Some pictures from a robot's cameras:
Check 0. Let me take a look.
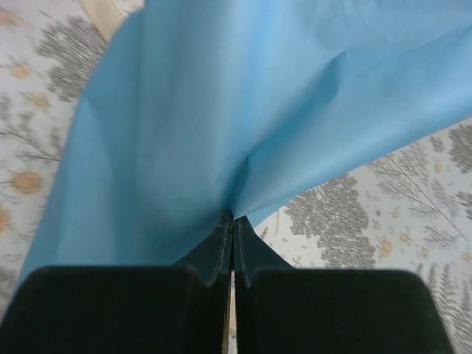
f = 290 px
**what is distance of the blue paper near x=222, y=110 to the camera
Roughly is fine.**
roughly 0.13 meters

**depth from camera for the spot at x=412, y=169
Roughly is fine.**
roughly 0.32 meters

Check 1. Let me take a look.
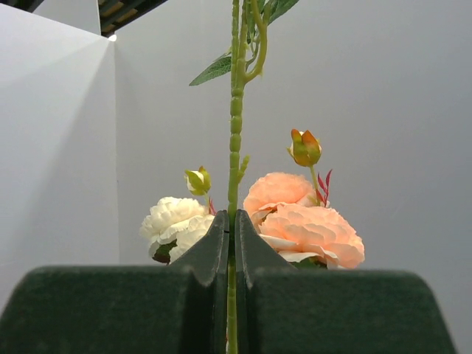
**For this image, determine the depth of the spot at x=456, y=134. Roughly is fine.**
roughly 0.37 meters

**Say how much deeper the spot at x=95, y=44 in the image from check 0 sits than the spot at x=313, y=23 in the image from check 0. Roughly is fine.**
roughly 0.12 meters

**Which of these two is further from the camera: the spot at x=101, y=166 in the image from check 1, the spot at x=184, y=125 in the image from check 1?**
the spot at x=101, y=166 in the image from check 1

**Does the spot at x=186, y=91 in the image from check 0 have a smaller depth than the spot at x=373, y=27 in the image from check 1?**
yes

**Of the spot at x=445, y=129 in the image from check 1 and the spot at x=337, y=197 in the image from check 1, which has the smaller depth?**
the spot at x=445, y=129 in the image from check 1

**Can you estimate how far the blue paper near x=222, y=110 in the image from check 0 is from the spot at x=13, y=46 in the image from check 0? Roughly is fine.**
roughly 0.22 meters

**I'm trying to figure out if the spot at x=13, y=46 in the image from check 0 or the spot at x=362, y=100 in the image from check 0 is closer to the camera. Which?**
the spot at x=362, y=100 in the image from check 0

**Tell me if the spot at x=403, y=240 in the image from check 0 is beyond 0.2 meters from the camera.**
yes

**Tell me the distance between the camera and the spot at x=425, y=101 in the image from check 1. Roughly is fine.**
roughly 0.39 meters

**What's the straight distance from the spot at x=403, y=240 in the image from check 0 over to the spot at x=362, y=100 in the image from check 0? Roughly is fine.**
roughly 0.25 meters

